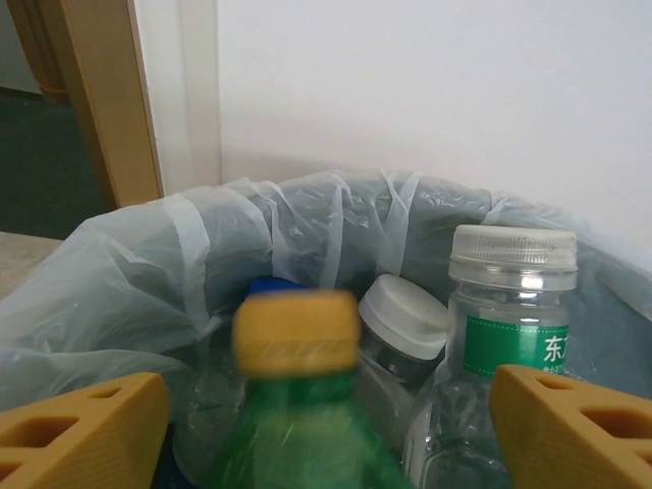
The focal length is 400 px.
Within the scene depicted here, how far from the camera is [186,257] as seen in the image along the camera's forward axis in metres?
0.122

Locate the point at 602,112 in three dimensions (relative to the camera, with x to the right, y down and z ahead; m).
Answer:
(0.232, -0.107, 0.324)

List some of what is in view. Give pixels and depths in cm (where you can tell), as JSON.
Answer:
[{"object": "green label", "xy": [514, 348], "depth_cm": 12.7}, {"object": "clear bottle", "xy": [511, 267]}, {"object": "blurred yellow-capped green bottle", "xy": [297, 443], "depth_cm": 8.8}]

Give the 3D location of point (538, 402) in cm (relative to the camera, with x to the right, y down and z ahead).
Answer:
(4.0, 3.0, 7.3)

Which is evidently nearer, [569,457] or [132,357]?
[569,457]

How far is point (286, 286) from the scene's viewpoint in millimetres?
158

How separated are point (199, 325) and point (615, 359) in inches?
6.24

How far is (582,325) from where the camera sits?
0.157 meters

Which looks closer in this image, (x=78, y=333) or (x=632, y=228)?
(x=78, y=333)

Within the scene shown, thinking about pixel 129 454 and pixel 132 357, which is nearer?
pixel 129 454

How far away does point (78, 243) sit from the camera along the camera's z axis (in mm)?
101

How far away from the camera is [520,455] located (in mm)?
80

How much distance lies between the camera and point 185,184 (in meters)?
0.414

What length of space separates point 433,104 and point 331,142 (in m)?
0.094

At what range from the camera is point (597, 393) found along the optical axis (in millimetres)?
74

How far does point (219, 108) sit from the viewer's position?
35.2cm

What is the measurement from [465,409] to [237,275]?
0.303 ft
